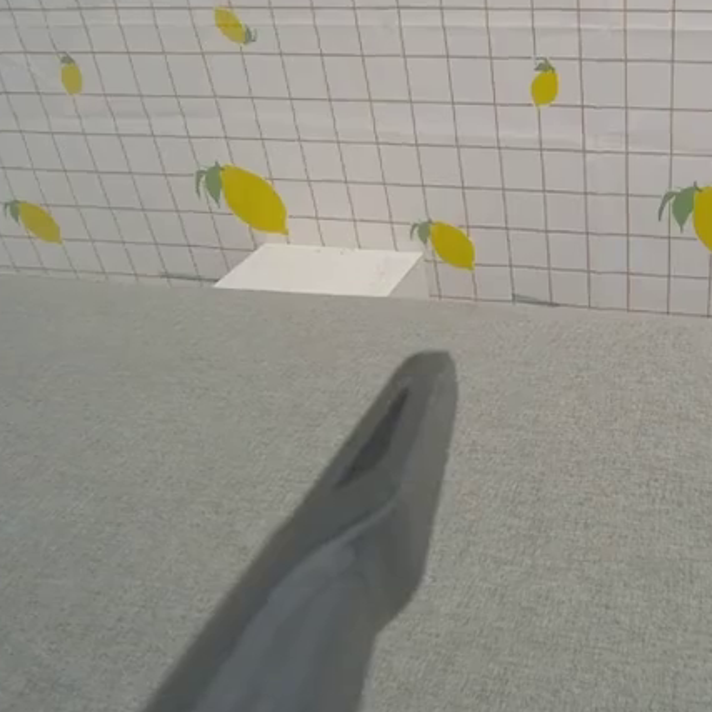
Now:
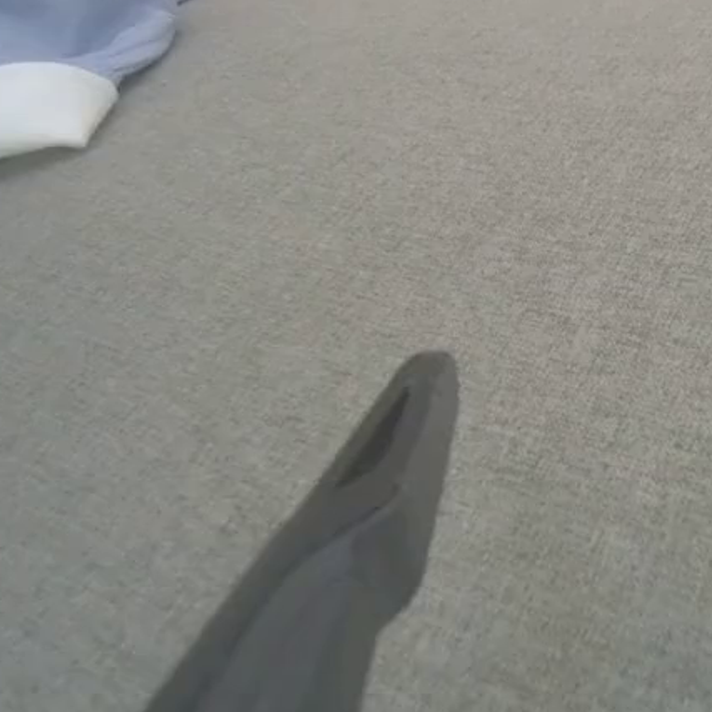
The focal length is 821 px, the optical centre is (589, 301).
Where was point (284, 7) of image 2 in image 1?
[35, 311]
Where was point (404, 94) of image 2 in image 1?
[139, 392]
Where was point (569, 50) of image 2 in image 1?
[263, 358]
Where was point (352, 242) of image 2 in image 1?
[102, 505]
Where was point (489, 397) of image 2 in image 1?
[195, 596]
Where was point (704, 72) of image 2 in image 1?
[350, 375]
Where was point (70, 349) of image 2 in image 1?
out of view
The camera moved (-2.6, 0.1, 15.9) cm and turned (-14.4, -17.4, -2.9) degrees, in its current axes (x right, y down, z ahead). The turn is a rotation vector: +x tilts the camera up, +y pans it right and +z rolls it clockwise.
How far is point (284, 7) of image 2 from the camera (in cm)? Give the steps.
In image 1: (35, 311)
Lens distortion: too large to triangulate
Estimated depth ≈ 37.7 cm
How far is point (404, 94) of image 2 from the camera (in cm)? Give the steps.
In image 1: (139, 392)
Lens distortion: small
Without the rotation = (139, 392) rotated by (14.4, 17.4, 2.9) degrees = (425, 170)
Parallax in y = 170 - 94 = 76 px
Pixels from centre = 170 - 301 = -131 px
Depth = (focal length · move down - pixels from centre · move ahead) / parallax = (821 · 0.1 - (-131) · 15.9) / 76 = (82.1 - (-2082.9)) / 76 = 2165 / 76 = 28.5 cm
